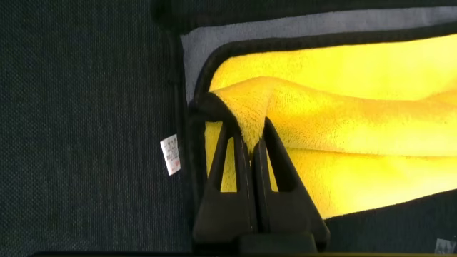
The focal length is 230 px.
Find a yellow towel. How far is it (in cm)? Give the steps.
Location: (358, 101)
Edge pixels: (331, 47), (347, 212)
Apparent size = sqrt((347 - 331)**2 + (212 - 47)**2) = 166 px
Real size ~ 11.6 cm
Distance from the camera = focal length * real size / apparent size = 230 * 11.6 / 166 = 16.1 cm
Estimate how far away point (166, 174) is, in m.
0.162
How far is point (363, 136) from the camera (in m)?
0.143
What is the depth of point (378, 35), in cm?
17.8
